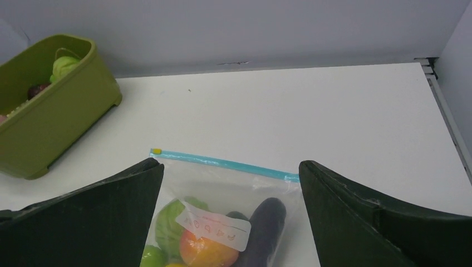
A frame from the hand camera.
Operator: How far is the fingertip position from the bag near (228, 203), in cm? Roughly is fine. Spell it out.
Robot: thirty-two centimetres
Operator: lateral delta fingertips to the cabbage near (169, 230)
Measure in cm. Roughly is fine. Spell it out.
Robot: nine centimetres to the left
Operator: Which direction, left or right, aligns the end effector with the teal zipper?
Robot: right
Operator: How far ahead of the fingertips is the teal zipper, measured along the gripper's pointing direction, in cm? Roughly is fine. Spell it out.
Robot: seventeen centimetres
